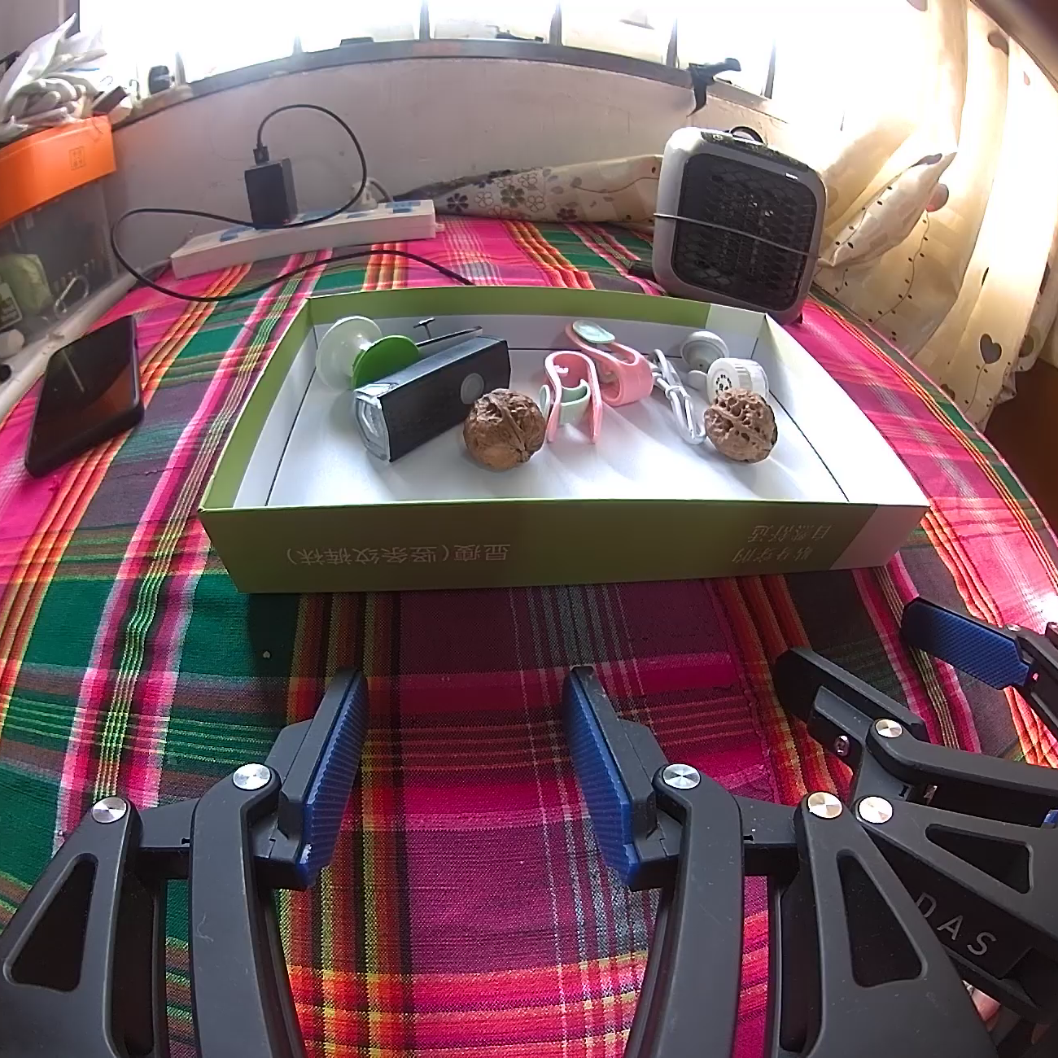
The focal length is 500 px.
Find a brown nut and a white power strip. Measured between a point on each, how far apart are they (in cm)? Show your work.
Brown nut: pixel (504, 429), depth ~ 16.3 cm
White power strip: pixel (302, 233), depth ~ 36.6 cm
Gap in the image plane ~ 29.2 cm
Depth gap = 36.6 - 16.3 = 20.3 cm
Total distance = sqrt(gap in the image plane**2 + depth gap**2) = sqrt(29.2**2 + 20.3**2) = 35.6 cm
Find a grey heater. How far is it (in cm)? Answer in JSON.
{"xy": [741, 219], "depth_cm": 23.6}
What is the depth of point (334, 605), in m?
0.145
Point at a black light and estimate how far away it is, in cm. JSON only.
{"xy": [434, 398], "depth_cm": 17.7}
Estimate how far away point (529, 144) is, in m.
0.414
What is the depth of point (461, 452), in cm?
18.3
